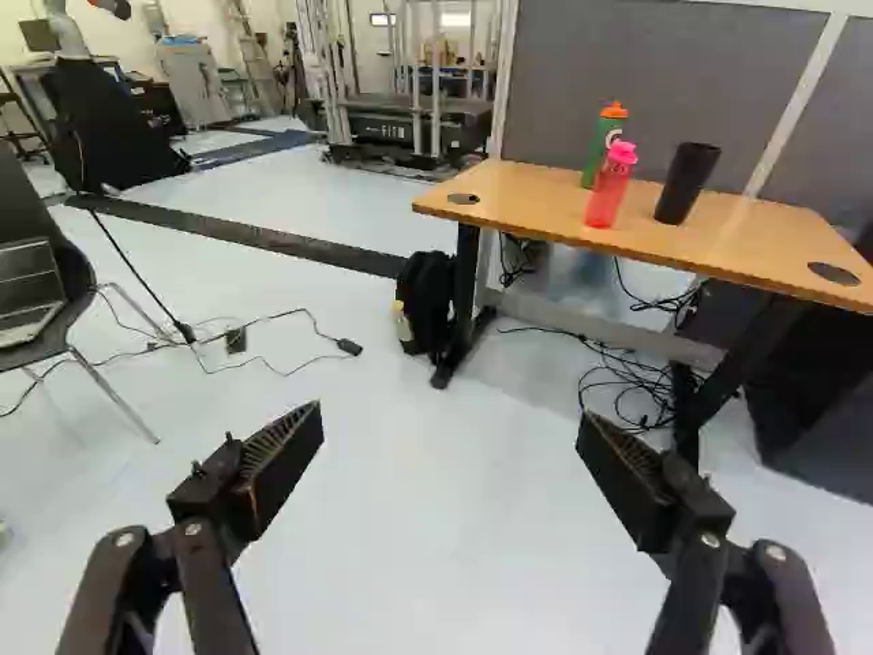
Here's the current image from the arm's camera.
Input: The black cup — how wide is it in reality? Measure in cm.
Output: Around 8.0 cm across.
Input: Tell me which of the pink bottle at pixel (614, 178) and the green cylindrical plastic bottle at pixel (610, 123) is more distant from the lens.
Output: The green cylindrical plastic bottle is the more distant one.
